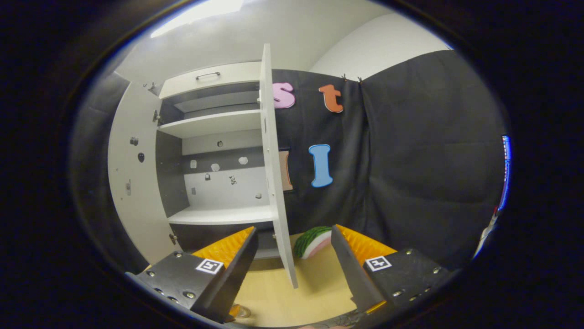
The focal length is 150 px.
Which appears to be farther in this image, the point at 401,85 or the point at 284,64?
the point at 284,64

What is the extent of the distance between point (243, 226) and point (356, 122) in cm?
114.2

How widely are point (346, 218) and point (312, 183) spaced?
17.92 inches

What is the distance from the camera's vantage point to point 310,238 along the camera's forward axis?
0.687 m

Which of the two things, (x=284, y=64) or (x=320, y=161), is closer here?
(x=320, y=161)

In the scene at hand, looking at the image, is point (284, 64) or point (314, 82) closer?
point (314, 82)

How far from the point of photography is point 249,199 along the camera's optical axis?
2.470 feet

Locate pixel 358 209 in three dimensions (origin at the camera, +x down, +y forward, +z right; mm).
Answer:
(386, 1074, 547)

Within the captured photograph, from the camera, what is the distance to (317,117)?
942 millimetres

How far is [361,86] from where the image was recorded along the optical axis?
104.5 cm

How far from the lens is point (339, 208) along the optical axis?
1012 millimetres

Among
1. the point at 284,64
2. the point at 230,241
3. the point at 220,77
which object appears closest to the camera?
the point at 230,241

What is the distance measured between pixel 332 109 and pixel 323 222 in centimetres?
94.5

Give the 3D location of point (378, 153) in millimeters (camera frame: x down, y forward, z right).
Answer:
(-129, 980, 660)

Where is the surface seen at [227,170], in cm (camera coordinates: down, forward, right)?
(1.2, 72.3, -34.4)

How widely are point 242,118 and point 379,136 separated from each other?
38.09 inches

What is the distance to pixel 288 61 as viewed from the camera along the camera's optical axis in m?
2.057

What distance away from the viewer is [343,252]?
9.8cm

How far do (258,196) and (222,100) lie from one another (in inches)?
24.18

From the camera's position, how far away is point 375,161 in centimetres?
100.9

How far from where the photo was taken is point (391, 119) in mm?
832

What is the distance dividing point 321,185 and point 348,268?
902 millimetres

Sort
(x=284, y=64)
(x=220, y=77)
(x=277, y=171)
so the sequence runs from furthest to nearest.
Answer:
(x=284, y=64), (x=220, y=77), (x=277, y=171)
